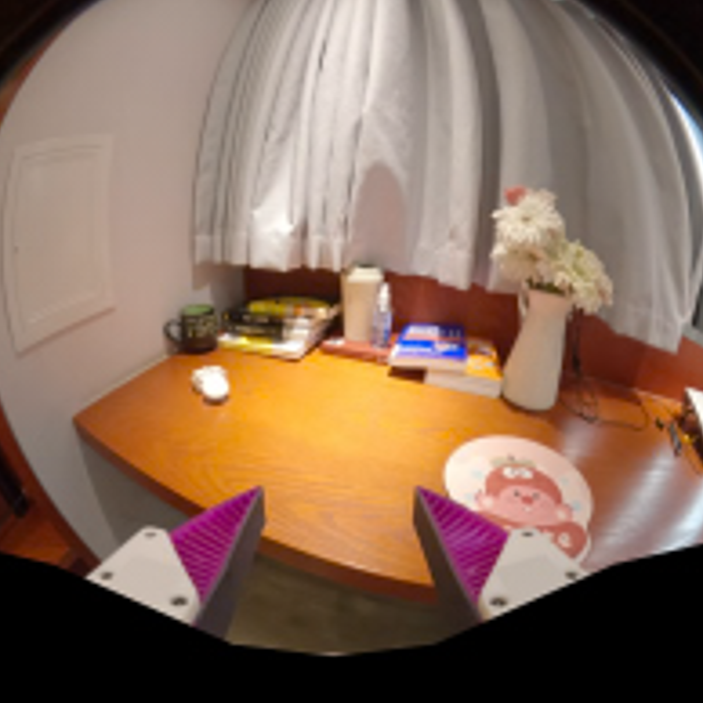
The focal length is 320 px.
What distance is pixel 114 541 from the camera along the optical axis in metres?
0.458

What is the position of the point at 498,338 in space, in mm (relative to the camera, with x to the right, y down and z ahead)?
(359, -35, 718)

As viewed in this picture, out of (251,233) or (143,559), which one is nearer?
(143,559)

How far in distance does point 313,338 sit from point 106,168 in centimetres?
58.5

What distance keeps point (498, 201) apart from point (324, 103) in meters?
0.396

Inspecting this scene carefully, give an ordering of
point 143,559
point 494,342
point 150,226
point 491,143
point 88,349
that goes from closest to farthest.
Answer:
point 143,559 < point 88,349 < point 491,143 < point 150,226 < point 494,342

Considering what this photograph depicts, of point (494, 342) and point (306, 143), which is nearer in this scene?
point (306, 143)

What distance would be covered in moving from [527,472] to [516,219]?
0.372 meters

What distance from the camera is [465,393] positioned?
56.4 centimetres

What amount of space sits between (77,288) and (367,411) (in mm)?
560

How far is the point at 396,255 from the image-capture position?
666mm

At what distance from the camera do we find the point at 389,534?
0.284 meters

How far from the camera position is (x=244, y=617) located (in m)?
0.678

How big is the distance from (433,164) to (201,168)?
52.7 centimetres

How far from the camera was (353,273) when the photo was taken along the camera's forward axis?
2.105 feet

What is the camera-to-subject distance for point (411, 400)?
1.748ft

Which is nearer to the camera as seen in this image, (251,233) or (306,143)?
(306,143)

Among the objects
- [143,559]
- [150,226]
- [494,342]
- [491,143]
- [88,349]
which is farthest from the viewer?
[494,342]

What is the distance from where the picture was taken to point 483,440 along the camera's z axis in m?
0.433

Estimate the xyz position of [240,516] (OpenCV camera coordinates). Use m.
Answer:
(-0.046, 0.069, 0.114)

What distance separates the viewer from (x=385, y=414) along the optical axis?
0.492m

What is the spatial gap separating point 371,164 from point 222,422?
1.737 ft

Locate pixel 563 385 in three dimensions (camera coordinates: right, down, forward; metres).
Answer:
(0.492, 0.071, 0.608)
